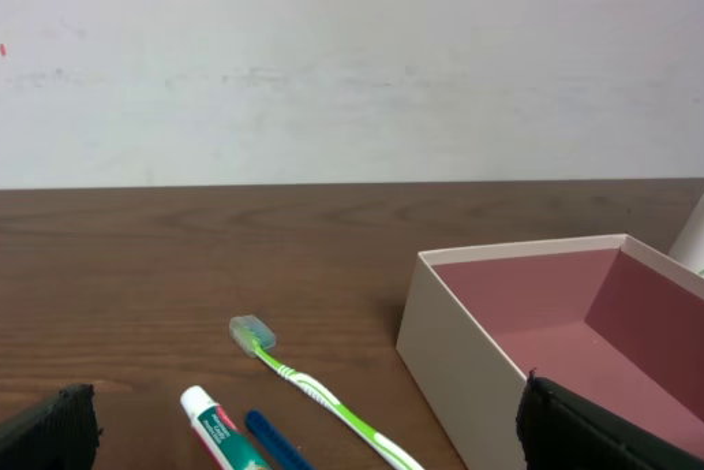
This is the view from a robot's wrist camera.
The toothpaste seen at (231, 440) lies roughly 0.180 metres from the fingertips.
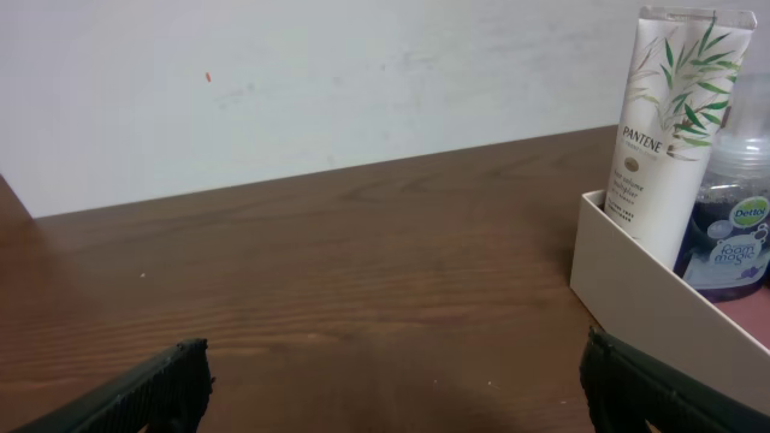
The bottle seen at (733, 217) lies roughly 0.284 metres from the fingertips.
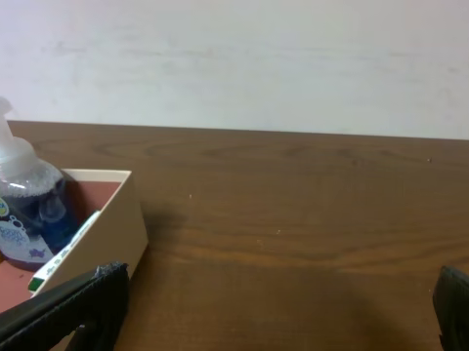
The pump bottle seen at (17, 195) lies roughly 0.262 metres from the fingertips.
